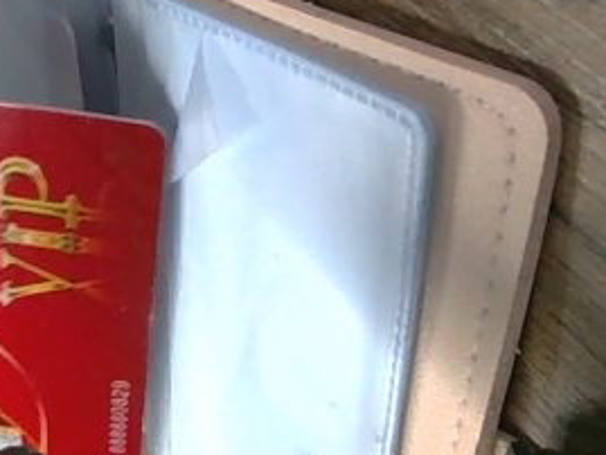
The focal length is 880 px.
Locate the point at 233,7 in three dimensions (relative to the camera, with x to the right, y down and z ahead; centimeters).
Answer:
(-0.9, -2.7, 10.7)

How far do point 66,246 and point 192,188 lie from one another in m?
0.024

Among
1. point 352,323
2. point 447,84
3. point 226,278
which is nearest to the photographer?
point 447,84

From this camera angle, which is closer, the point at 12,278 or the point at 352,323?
the point at 352,323

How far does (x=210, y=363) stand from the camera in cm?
13.9

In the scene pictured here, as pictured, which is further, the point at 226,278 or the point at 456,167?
the point at 226,278

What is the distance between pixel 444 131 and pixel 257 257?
0.038 metres

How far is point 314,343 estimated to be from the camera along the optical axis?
115 millimetres

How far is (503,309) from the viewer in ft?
0.297

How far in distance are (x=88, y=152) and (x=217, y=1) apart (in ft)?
0.104

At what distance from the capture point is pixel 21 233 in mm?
134

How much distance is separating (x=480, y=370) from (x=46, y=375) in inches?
3.28

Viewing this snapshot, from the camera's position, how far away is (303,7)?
3.92 inches

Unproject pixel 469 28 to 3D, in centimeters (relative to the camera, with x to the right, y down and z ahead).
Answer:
(1.6, -2.0, 8.6)

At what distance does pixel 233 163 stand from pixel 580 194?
0.158 ft

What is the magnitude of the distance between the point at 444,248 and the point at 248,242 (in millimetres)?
34

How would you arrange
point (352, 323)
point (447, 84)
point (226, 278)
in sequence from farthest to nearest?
point (226, 278) > point (352, 323) > point (447, 84)

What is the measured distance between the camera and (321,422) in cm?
11.9

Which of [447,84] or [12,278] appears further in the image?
[12,278]

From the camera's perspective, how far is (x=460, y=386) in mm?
98

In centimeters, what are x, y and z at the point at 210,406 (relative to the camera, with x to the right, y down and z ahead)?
(-1.5, 2.9, 14.5)

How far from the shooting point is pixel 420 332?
0.328 feet

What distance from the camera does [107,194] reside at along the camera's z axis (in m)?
0.130
